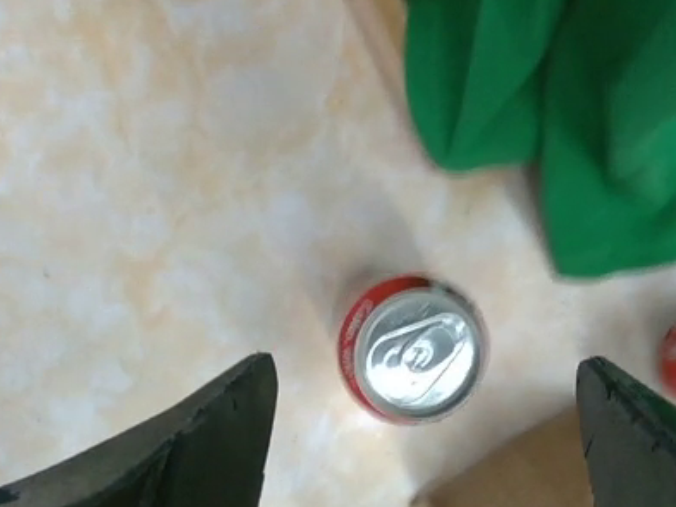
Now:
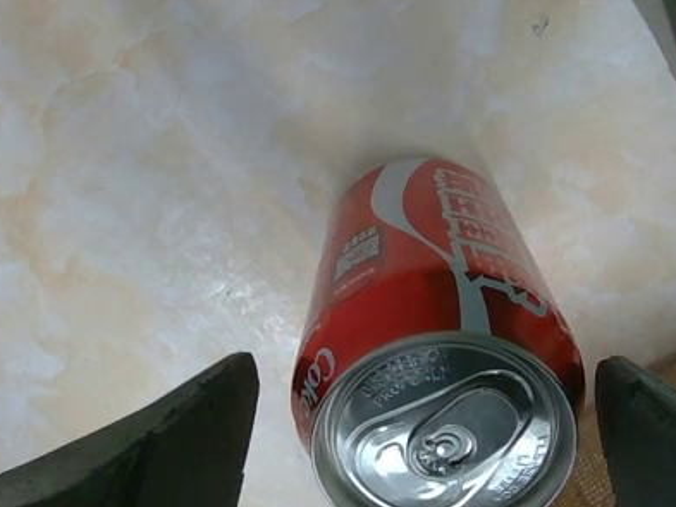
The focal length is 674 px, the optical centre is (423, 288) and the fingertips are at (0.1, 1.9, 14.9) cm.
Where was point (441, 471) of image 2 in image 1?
[416, 370]
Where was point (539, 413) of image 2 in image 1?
[467, 341]
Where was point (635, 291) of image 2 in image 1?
[516, 375]
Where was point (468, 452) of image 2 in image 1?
[430, 360]
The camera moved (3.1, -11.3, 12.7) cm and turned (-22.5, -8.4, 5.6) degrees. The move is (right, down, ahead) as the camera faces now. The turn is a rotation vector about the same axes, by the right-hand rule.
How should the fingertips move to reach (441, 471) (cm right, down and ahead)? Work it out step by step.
Match in image 1: (416, 370)
Lens distortion: small
Without the rotation = (416, 370) rotated by (22.5, 8.4, -5.6) degrees = (513, 95)
Parallax in y = 95 - 471 = -376 px
Pixels from centre = 95 - 288 = -193 px
Depth = (focal length × move down - pixels from centre × move ahead) / parallax = (674 × (-11.3) - (-193) × 12.7) / (-376) = (-7616.2 - (-2451.1)) / (-376) = -5165.1 / (-376) = 13.7 cm
Right of the camera = (x - centre x) × depth / focal length = (441 - 423) × 13.7 / 674 = 0.4 cm
Down from the camera = (y - centre y) × depth / focal length = (471 - 288) × 13.7 / 674 = 3.7 cm
From the fingertips = (right, down, depth) - fingertips = (0.4, 3.7, 13.7) - (0.1, 1.9, 14.9) = (0.3, 1.8, -1.2) cm
Between the fingers? yes
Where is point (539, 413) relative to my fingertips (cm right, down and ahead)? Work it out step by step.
Match in image 1: (467, 341)
Lens distortion: small
Without the rotation = (467, 341) rotated by (22.5, 8.4, -5.6) degrees = (566, 57)
Parallax in y = 57 - 413 = -356 px
Pixels from centre = 57 - 288 = -231 px
Depth = (focal length × move down - pixels from centre × move ahead) / parallax = (674 × (-11.3) - (-231) × 12.7) / (-356) = (-7616.2 - (-2933.7)) / (-356) = -4682.5 / (-356) = 13.2 cm
Right of the camera = (x - centre x) × depth / focal length = (539 - 423) × 13.2 / 674 = 2.3 cm
Down from the camera = (y - centre y) × depth / focal length = (413 - 288) × 13.2 / 674 = 2.4 cm
From the fingertips = (right, down, depth) - fingertips = (2.3, 2.4, 13.2) - (0.1, 1.9, 14.9) = (2.2, 0.5, -1.7) cm
Between the fingers? maybe
